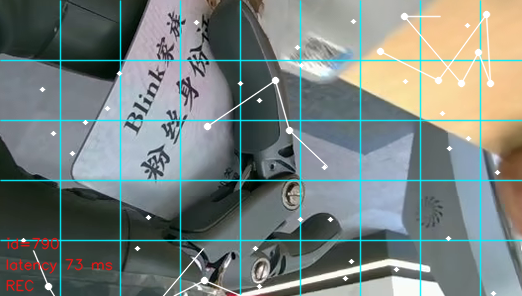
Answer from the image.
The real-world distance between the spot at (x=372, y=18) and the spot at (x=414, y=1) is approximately 1.8 centimetres.
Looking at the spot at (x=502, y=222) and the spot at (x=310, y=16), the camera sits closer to the spot at (x=310, y=16).
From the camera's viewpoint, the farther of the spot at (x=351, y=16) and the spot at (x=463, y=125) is the spot at (x=463, y=125).
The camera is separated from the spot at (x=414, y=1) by 17.0 centimetres.
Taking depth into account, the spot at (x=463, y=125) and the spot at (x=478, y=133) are 2.2 centimetres apart.
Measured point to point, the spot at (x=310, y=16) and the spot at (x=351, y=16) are 1.8 centimetres apart.
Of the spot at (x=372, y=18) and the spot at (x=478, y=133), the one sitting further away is the spot at (x=478, y=133).
